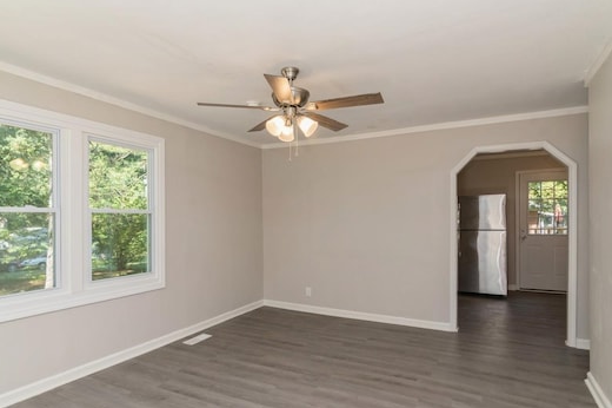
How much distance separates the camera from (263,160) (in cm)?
590

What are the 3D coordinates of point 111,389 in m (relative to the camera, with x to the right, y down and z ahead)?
(-1.57, 1.49, 2.91)

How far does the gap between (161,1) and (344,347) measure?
11.4ft

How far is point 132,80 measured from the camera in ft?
10.1

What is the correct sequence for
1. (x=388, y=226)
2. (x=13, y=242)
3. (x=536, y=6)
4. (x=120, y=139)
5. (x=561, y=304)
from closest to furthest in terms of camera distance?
(x=536, y=6)
(x=13, y=242)
(x=120, y=139)
(x=388, y=226)
(x=561, y=304)

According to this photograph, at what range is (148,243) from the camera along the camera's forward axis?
156 inches

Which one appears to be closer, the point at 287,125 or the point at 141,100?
the point at 287,125

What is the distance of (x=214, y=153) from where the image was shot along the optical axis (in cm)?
486

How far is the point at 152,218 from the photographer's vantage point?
13.1 ft

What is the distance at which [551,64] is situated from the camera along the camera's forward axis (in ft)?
9.74

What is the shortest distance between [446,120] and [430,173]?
2.13 feet

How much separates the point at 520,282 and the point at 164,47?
7215 millimetres

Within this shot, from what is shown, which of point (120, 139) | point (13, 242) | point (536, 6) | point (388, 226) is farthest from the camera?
point (388, 226)

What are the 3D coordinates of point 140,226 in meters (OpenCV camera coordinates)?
(-1.75, 0.24, 3.92)

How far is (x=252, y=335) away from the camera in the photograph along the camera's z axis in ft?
14.3

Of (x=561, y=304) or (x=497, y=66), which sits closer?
(x=497, y=66)

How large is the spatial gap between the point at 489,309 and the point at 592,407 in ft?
10.1

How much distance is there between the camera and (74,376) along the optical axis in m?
3.06

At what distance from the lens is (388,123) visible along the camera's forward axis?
4.63m

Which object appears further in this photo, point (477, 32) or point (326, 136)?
point (326, 136)

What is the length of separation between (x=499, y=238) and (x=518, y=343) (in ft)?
9.36

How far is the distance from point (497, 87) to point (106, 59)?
3171 mm

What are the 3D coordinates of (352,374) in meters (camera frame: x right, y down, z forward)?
(0.40, 1.50, 3.32)
